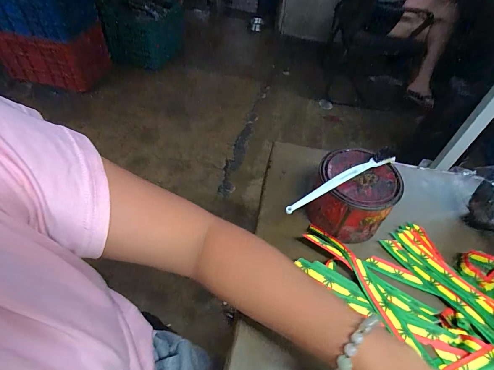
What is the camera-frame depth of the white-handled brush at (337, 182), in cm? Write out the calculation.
Edges: (285, 211), (394, 156)
Physical size across the line of sight ~ 15.3 cm
Size in the image = sqrt((394 - 285)**2 + (211 - 156)**2) = 122 px
Focal length ~ 290 px
Depth = focal length * physical size / size in the image = 290 * 15.3 / 122 = 36.4 cm
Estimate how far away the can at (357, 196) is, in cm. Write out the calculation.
Edges: (373, 153), (325, 232)
Physical size across the line of sight ~ 12.8 cm
Size in the image = sqrt((373 - 325)**2 + (232 - 153)**2) = 92 px
Depth = focal length * physical size / size in the image = 290 * 12.8 / 92 = 40.3 cm
